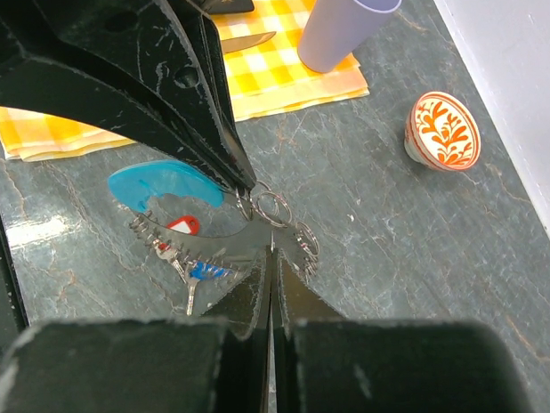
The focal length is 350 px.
which one closer to camera, pixel (535, 290) or pixel (36, 12)?
pixel (36, 12)
which one closer to camera, pixel (209, 375) or pixel (389, 190)?
pixel (209, 375)
which one closer to camera, pixel (360, 56) or pixel (193, 109)?
pixel (193, 109)
Pixel (311, 6) is how far from the camera? Use meters. Number only.
0.504
How far does pixel (193, 109) sit from pixel (535, 290)? Use meters. Number only.
0.602
Please give distance of pixel (311, 6) from pixel (209, 375). Use meters. Number only.
0.566
Distance of pixel (36, 12) relative to pixel (389, 190)? Use meters. Number only.
0.443
